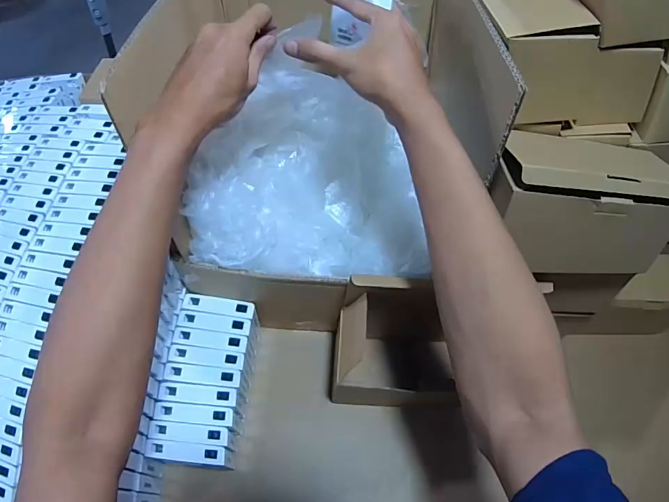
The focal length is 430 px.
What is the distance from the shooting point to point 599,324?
511 millimetres

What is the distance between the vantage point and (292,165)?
47.3cm

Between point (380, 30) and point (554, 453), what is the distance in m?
0.337

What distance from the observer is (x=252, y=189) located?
0.442 metres

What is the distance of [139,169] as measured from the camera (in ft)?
0.895

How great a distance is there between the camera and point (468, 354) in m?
0.289

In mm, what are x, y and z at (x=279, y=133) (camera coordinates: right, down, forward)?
(-66, -143, 504)

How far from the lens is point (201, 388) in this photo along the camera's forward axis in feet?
1.399

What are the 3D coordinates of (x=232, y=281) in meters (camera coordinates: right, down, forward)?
(-0.120, 0.038, 0.497)

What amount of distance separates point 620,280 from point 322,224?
38.6cm

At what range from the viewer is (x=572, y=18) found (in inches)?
10.88

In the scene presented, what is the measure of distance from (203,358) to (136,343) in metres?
0.194

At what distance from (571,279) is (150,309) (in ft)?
1.481

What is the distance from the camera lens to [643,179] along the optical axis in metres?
0.298

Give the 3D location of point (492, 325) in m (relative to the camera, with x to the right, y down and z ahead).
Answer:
(0.108, 0.052, 0.274)

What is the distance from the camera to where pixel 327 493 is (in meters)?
0.452
